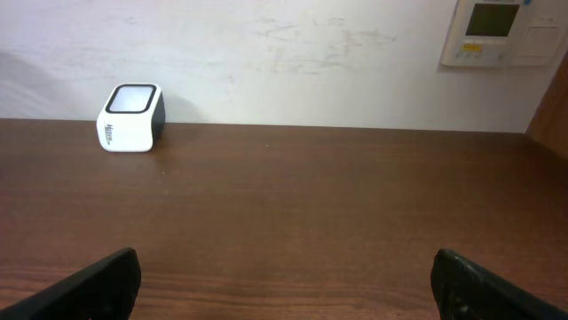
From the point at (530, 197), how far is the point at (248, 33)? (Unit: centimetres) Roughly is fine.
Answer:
About 54 centimeters.
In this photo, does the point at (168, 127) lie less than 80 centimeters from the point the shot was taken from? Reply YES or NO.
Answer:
YES.
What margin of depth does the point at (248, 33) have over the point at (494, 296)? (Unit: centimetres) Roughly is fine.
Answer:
Around 48 centimeters, I think.
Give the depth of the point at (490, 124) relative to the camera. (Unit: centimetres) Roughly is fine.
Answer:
64 centimeters or so.
